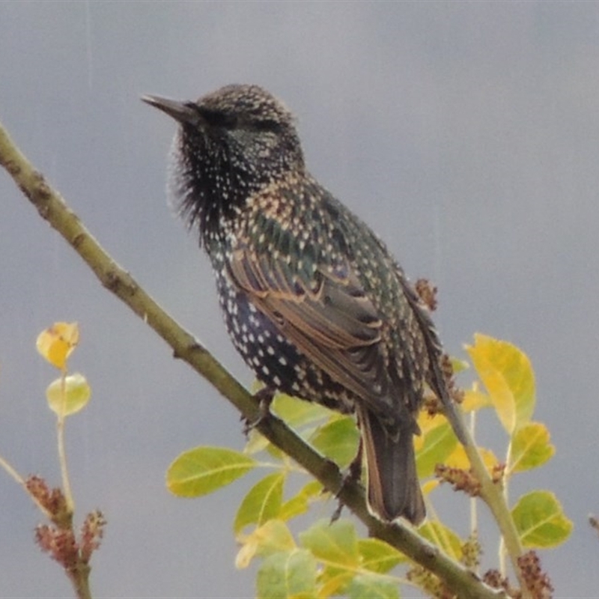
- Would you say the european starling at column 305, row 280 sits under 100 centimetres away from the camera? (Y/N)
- Y
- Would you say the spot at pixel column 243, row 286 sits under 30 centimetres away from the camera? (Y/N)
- N
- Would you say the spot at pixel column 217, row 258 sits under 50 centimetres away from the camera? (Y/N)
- N
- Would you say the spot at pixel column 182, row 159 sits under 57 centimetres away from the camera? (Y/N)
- N
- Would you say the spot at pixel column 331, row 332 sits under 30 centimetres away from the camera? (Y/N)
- N
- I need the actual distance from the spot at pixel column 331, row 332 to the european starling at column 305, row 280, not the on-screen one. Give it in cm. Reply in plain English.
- ~3.7 centimetres
